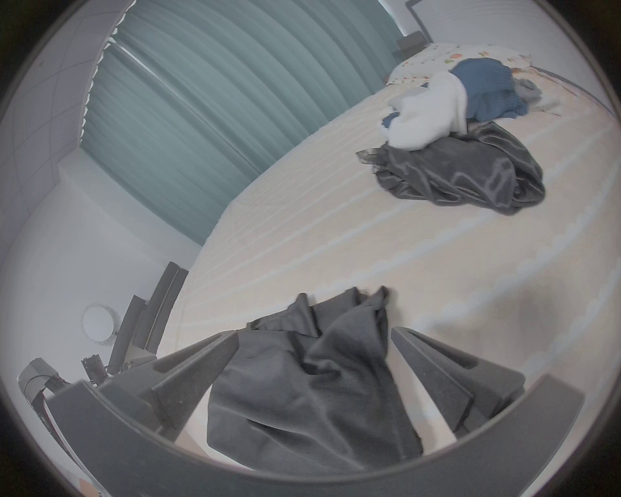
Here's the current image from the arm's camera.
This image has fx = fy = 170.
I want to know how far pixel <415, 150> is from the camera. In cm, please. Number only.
20.2
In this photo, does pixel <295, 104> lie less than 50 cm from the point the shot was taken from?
no
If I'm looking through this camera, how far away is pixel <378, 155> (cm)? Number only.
23.2
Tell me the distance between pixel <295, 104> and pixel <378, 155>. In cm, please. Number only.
131.2
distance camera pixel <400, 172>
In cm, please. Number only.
21.0
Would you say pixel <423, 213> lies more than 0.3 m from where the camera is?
no
